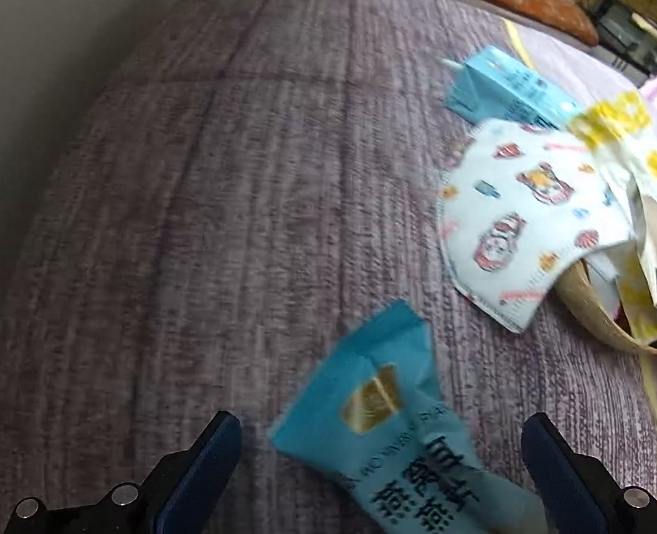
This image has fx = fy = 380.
Looking at this photo, what's the depth of pixel (x=278, y=359) in meters?
0.138

Looking at this photo, what's the depth of pixel (x=442, y=296) in meters?
0.159

Looking at this photo, what's the depth of pixel (x=587, y=359) in meters?
0.151

Looking at this photo, what's the depth of pixel (x=222, y=512) in meters?
0.109

Looking at this photo, what's the depth of pixel (x=413, y=274) in meters?
0.163

Looking at this photo, what's the depth of pixel (x=357, y=386) in meters?
0.113

For this image, determine the depth of pixel (x=111, y=215). (in meters)
0.160

